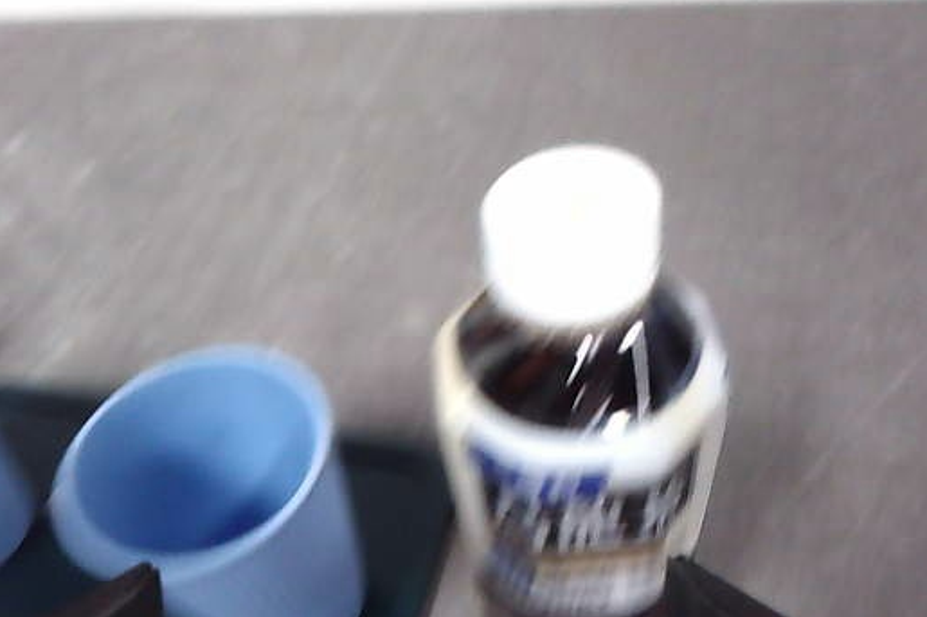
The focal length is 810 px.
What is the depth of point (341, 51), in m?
0.596
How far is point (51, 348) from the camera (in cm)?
44.1
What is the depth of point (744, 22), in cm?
53.5
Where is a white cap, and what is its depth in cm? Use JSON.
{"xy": [571, 218], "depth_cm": 13.8}
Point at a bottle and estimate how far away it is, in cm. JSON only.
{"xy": [580, 375], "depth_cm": 14.8}
